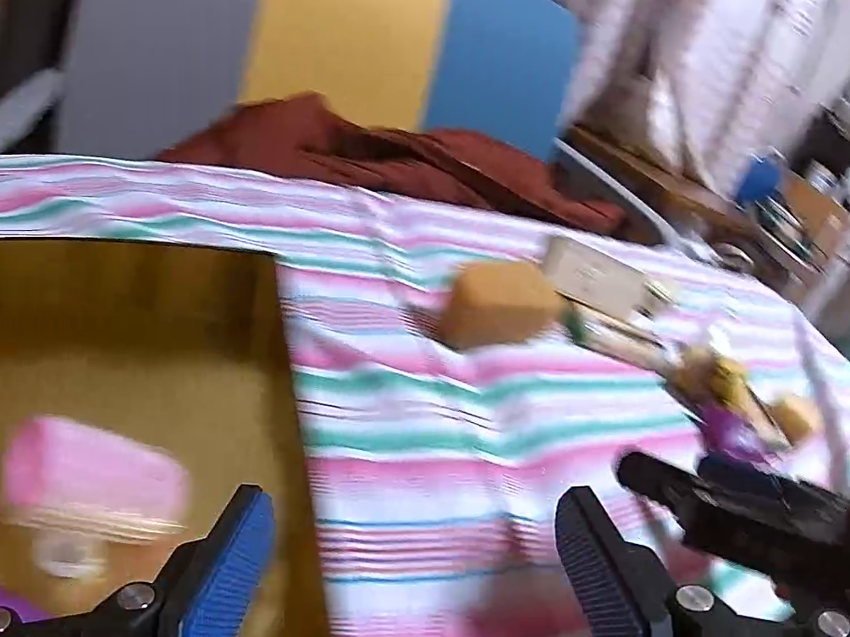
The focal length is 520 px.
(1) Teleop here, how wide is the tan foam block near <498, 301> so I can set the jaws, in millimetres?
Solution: 60 mm
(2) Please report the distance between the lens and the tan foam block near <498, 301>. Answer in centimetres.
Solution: 35.0 cm
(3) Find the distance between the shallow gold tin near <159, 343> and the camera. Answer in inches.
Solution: 11.3 in
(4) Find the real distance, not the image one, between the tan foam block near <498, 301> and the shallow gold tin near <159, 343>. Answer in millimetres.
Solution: 222 mm
